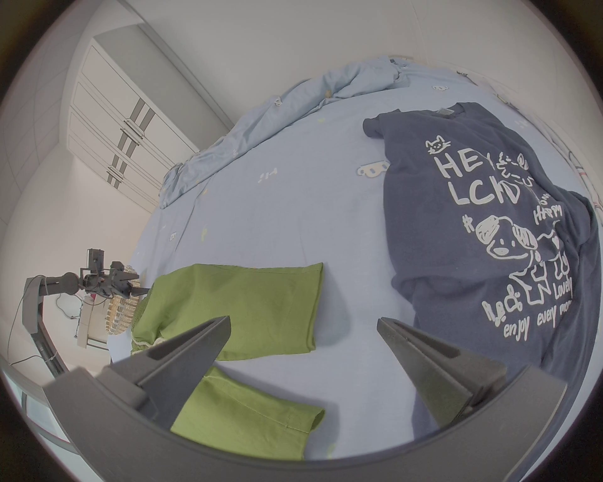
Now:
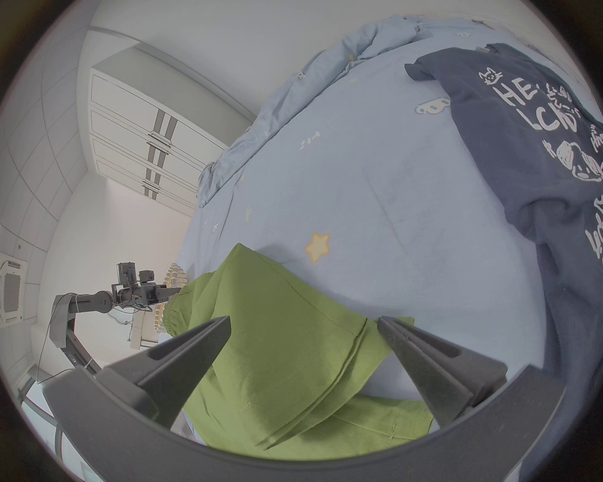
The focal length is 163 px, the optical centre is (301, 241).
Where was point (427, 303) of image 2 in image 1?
[321, 336]
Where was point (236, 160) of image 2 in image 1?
[202, 170]
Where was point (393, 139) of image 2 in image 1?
[329, 196]
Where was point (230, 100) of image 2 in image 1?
[212, 103]
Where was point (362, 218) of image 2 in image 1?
[289, 262]
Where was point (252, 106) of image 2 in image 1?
[231, 113]
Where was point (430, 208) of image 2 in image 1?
[338, 264]
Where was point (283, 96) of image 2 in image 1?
[257, 119]
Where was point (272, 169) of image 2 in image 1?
[232, 193]
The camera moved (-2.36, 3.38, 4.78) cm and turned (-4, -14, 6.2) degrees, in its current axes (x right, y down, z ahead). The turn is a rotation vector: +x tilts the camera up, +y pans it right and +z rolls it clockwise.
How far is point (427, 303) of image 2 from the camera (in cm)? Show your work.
Match in image 1: (321, 336)
Lens distortion: too large to triangulate
Estimated depth ≈ 9.0 cm
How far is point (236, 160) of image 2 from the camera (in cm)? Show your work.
Match in image 1: (202, 170)
Lens distortion: too large to triangulate
Estimated depth ≈ 62.4 cm
